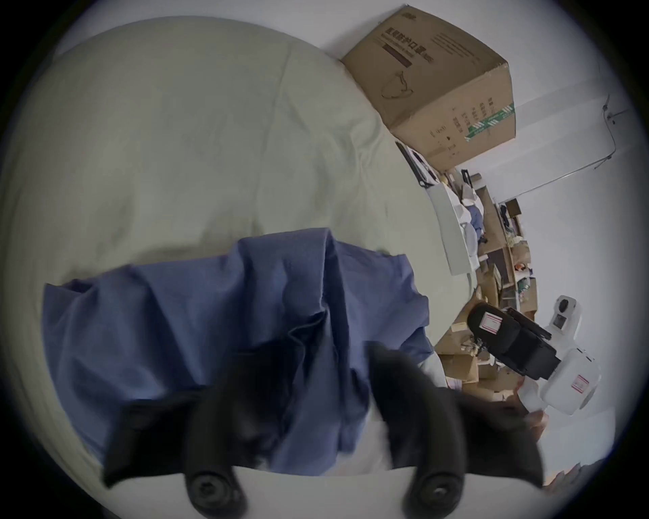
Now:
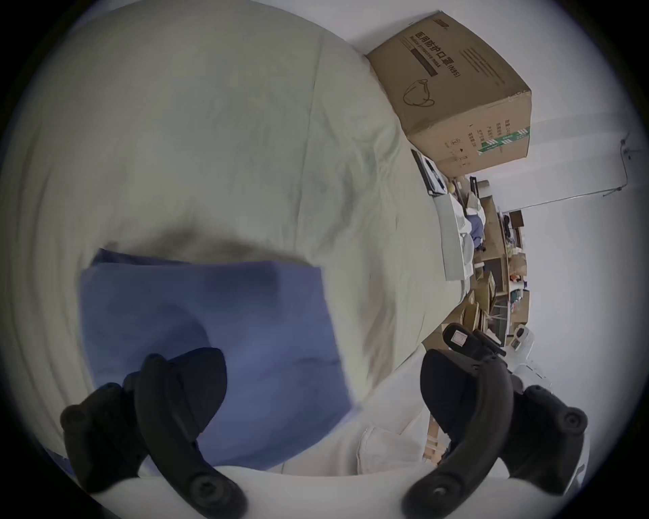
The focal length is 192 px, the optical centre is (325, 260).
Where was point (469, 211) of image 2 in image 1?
[465, 202]
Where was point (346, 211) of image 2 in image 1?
[321, 197]
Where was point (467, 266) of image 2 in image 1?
[472, 257]
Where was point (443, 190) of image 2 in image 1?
[435, 180]
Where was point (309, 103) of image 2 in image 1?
[275, 95]
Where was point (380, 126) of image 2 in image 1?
[358, 117]
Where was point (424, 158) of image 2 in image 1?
[411, 150]
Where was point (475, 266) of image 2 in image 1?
[479, 258]
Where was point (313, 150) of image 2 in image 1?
[277, 137]
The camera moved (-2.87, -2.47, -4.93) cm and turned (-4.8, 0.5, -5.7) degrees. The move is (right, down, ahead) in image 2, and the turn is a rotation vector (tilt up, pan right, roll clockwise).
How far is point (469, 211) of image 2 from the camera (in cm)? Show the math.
Match in image 1: (465, 202)
Lens distortion: too large to triangulate
Depth by eye ≈ 76.9 cm
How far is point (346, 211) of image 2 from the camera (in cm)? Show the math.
Match in image 1: (321, 197)
Lens distortion: small
With the camera's turn undone = (321, 197) rotated by (4.8, -0.5, 5.7) degrees = (326, 178)
Disparity in y = 178 − 211 = -33 px
Pixels from centre = 178 − 260 = -82 px
Depth = (focal length × move down − pixels from centre × move ahead) ÷ disparity = (192 × (-2.47) − (-82) × (-4.93)) ÷ (-33) = (-474.24 − 404.26) ÷ (-33) = -878.5 ÷ (-33) = 26.6 cm
